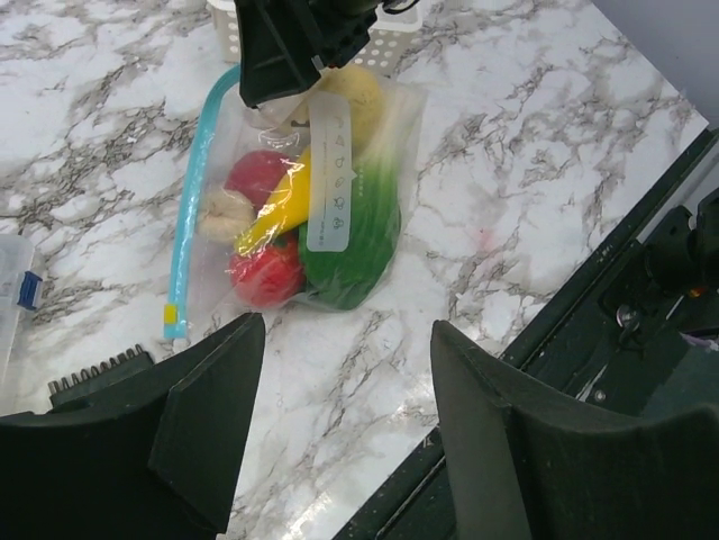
(1) What's the 3D distance the zipper seen at column 189, row 215 to the point at column 488, row 203?
Solution: 322 mm.
(2) Distance between the food seen at column 267, row 270 and the point at column 693, row 89 please
Solution: 680 mm.
(3) The food seen at column 267, row 270 vs the point at column 693, row 89: is the first one farther from the camera?
Solution: No.
(4) Estimate the extra distance from the camera to the point at column 557, row 276 compared with the point at column 378, row 480.
Solution: 105 mm.
(5) distance camera the point at column 488, row 203
Solution: 498 mm.
(6) Is the point at column 203, row 296 in front of the zipper seen at column 189, row 215, as seen from the camera?
Solution: No.
(7) What margin of depth does the point at column 267, row 180 have over the point at column 324, row 50?
Solution: 70 mm.
